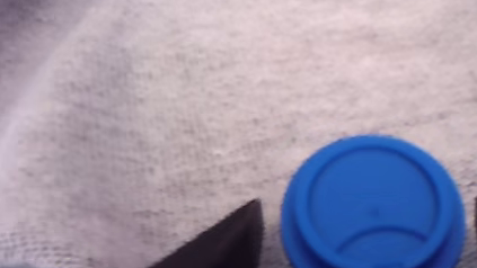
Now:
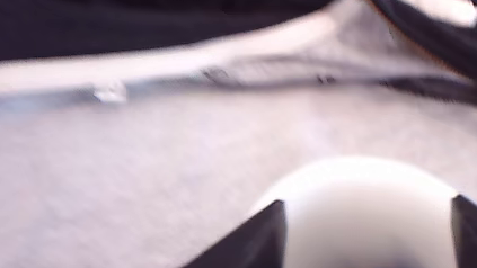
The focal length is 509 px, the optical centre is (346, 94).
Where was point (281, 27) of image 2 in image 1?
out of view
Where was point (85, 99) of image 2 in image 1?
out of view
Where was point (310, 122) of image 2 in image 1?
out of view
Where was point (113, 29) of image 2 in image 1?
out of view
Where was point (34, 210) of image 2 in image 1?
out of view
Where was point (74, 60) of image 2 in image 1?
out of view
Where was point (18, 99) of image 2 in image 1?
out of view
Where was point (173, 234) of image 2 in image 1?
out of view
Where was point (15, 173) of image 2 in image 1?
out of view
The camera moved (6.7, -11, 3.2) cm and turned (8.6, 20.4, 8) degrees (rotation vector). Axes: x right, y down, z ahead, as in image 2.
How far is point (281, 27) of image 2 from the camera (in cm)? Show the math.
Match in image 1: out of view, so can't triangulate
Depth by eye ≈ 28.3 cm
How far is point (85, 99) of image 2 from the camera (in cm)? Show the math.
Match in image 1: out of view, so can't triangulate
Depth by eye ≈ 27.0 cm
